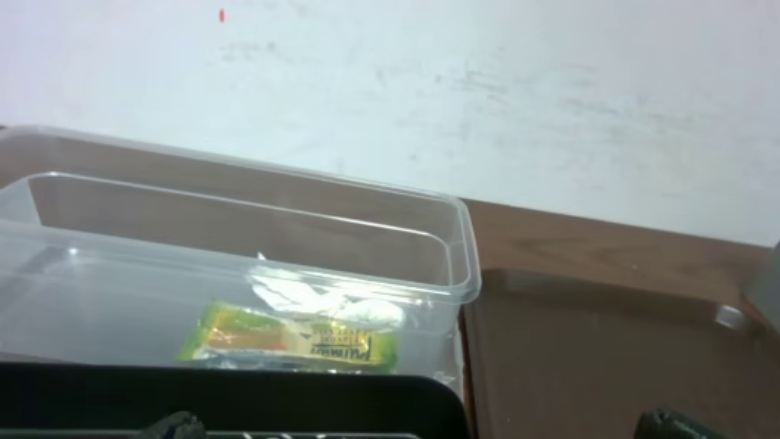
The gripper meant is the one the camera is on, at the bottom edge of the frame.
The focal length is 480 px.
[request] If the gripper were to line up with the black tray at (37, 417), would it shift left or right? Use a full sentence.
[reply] With respect to the fingers, the black tray at (37, 417) is located on the left.
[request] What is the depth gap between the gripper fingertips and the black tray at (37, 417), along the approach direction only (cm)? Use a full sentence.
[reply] The gripper's remaining advance to be level with the black tray at (37, 417) is 11.9 cm.
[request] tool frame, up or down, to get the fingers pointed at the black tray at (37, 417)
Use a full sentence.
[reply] In the end effector's frame, pointing straight at the black tray at (37, 417) requires the gripper to move down.
